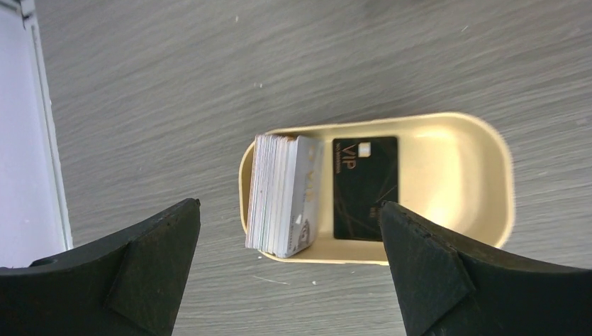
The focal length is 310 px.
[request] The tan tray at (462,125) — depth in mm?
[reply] 216 mm
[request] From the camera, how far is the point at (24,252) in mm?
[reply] 389 mm
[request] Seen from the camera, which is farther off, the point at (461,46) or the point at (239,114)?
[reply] the point at (239,114)
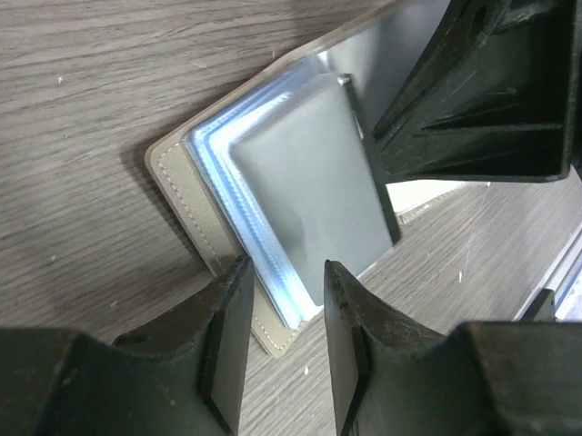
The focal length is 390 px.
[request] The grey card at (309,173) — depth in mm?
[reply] 150 mm
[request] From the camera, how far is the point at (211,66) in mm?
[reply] 141 mm
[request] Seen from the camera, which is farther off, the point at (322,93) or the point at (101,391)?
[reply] the point at (322,93)
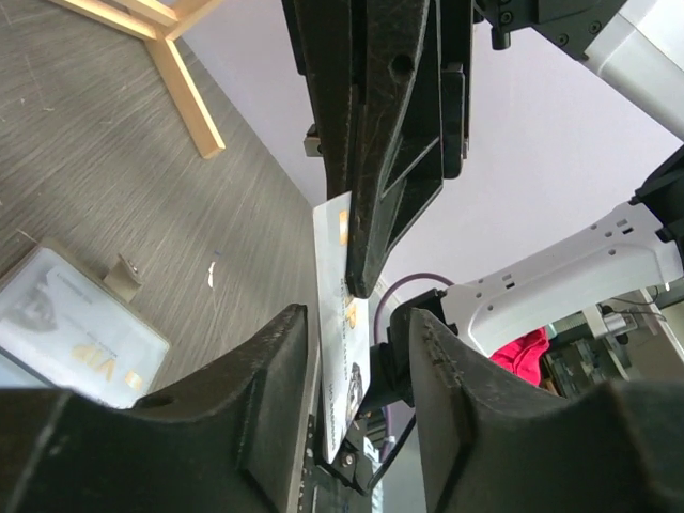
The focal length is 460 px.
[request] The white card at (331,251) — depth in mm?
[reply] 145 mm
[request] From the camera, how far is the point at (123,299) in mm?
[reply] 300 mm
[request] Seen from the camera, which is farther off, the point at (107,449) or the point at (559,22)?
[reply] the point at (559,22)
